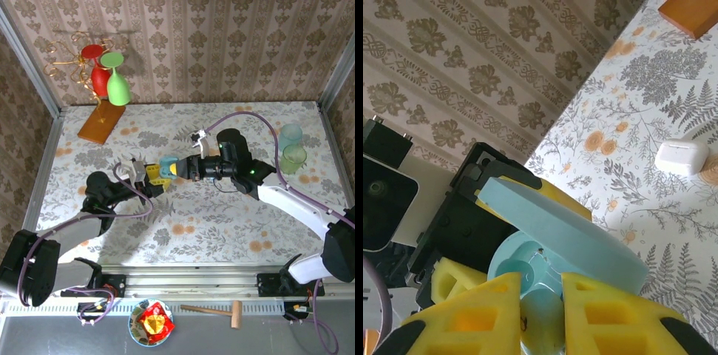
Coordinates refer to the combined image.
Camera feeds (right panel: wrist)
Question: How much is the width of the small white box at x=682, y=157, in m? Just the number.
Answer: 0.055

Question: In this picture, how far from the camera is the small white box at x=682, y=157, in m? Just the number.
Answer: 0.342

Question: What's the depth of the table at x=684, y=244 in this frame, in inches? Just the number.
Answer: 12.5

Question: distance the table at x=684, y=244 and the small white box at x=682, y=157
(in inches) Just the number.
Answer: 4.0

